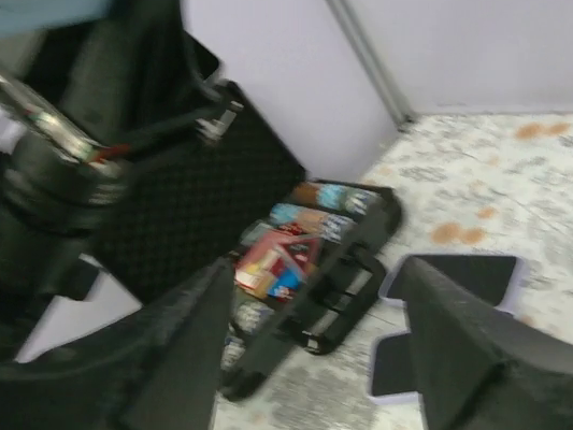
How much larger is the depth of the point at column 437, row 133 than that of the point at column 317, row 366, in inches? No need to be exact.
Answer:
9 inches.
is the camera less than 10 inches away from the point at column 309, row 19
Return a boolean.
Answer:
False
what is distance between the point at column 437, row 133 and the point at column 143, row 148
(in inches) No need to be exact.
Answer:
25 inches.
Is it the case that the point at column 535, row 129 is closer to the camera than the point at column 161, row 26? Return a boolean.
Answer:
False
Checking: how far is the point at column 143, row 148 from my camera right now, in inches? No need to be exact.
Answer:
8 inches.
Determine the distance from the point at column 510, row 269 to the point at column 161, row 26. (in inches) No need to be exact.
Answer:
16 inches.
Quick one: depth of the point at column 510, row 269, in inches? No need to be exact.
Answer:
18 inches.
